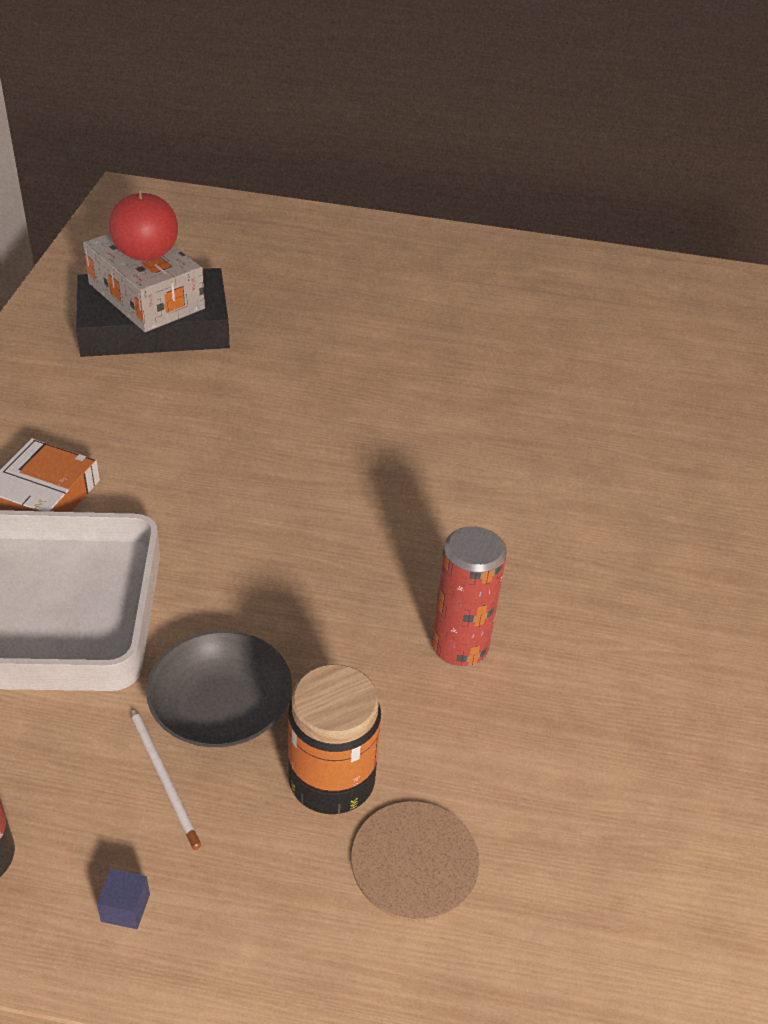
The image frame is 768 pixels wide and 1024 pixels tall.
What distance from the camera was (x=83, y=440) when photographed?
123.5 cm

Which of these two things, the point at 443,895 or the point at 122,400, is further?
the point at 122,400

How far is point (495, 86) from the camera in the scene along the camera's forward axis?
3886 millimetres

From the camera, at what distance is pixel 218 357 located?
1.354 meters

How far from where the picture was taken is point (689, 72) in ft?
13.317

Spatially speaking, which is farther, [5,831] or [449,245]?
[449,245]

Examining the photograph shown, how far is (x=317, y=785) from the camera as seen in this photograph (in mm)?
894

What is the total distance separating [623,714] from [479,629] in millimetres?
149

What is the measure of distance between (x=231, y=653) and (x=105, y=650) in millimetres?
114

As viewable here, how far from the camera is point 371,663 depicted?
1.039 meters

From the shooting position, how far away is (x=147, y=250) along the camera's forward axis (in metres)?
1.280

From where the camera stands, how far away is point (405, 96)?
149.25 inches

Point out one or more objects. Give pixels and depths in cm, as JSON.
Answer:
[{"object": "jar", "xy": [333, 739], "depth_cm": 85.3}, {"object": "can", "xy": [468, 595], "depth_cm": 97.1}]

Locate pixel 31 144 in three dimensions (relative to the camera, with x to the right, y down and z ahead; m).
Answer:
(-1.047, -1.092, 3.414)

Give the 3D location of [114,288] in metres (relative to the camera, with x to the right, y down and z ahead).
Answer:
(-0.311, -0.258, 1.325)

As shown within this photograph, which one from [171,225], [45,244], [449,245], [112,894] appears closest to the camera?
[112,894]

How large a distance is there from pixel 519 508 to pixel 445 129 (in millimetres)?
2720

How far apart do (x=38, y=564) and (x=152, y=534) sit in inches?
4.52
